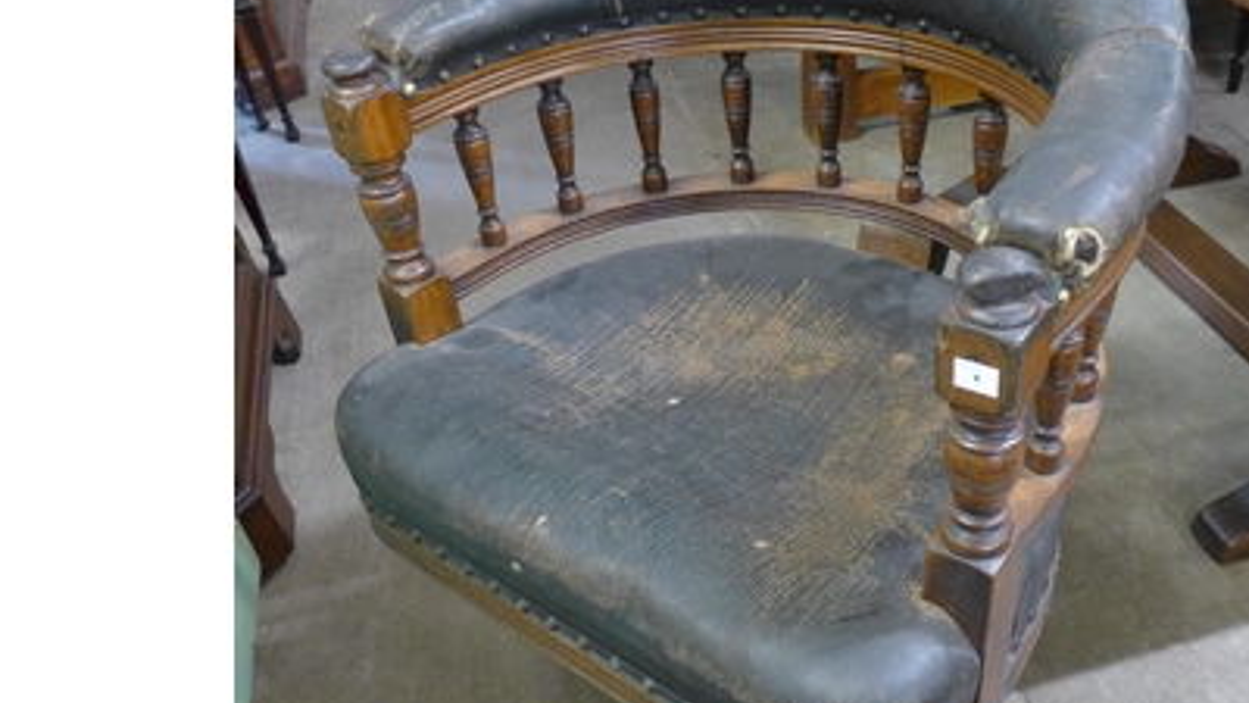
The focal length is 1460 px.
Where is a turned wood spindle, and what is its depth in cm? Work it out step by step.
Position in the image: (988, 395)
Edges: (972, 560), (1003, 248)
Span in pixels = sqrt((1003 - 972)**2 + (560 - 248)**2) = 314 px
Real span ~ 17.0 cm
Depth = focal length * real span / span in pixels = 1460 * 17.0 / 314 = 79.0 cm
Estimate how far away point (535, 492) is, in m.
1.03
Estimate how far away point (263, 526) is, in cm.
161.9
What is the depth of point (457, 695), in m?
1.52
